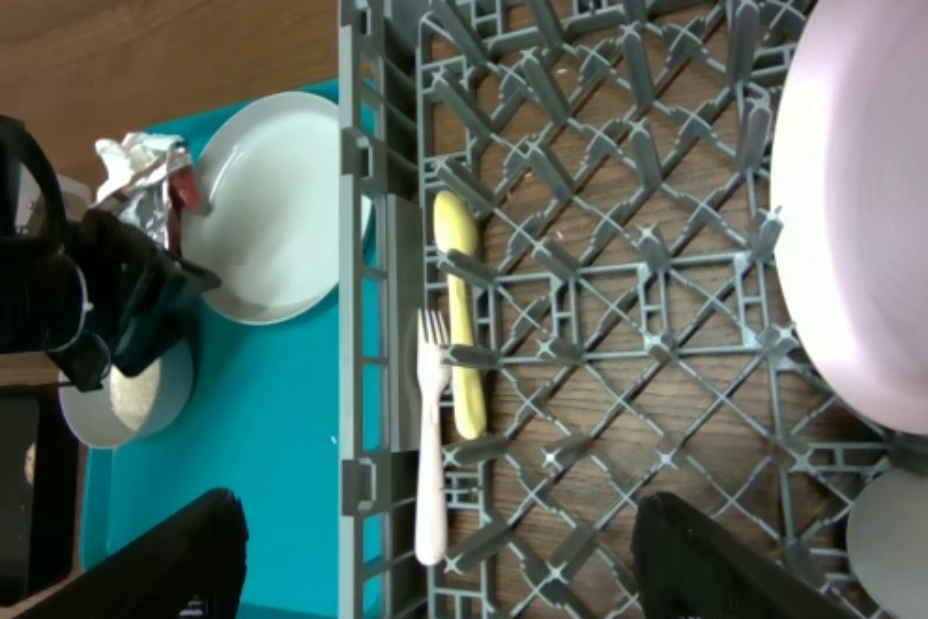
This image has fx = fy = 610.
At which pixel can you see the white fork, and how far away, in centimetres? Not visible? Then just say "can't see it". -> column 429, row 432, 38 cm
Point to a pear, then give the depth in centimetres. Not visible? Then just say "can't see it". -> can't see it
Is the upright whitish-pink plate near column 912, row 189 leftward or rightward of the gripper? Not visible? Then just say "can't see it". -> right
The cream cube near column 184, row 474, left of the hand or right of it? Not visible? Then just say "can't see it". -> can't see it
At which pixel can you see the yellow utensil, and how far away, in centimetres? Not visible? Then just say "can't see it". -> column 459, row 322, 38 cm
